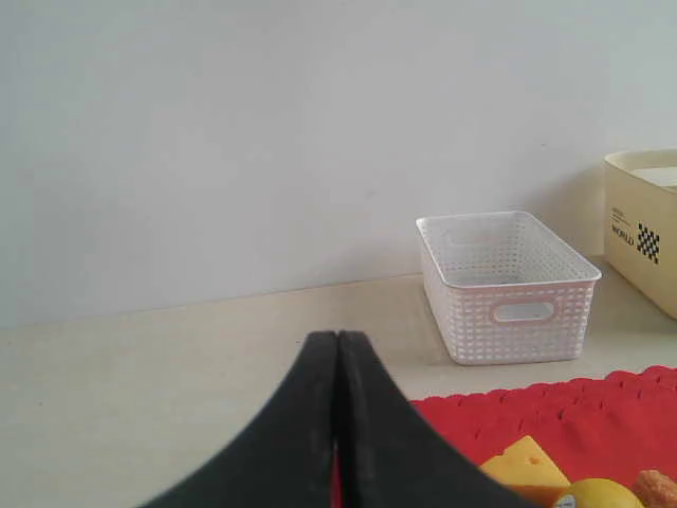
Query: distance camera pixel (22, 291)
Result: around 66.1 cm
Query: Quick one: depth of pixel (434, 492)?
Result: around 6.1 cm
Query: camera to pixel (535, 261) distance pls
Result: around 64.0 cm
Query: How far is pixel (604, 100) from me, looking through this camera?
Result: around 67.4 cm
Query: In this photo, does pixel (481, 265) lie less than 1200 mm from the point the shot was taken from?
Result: yep
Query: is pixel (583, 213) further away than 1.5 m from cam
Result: nope
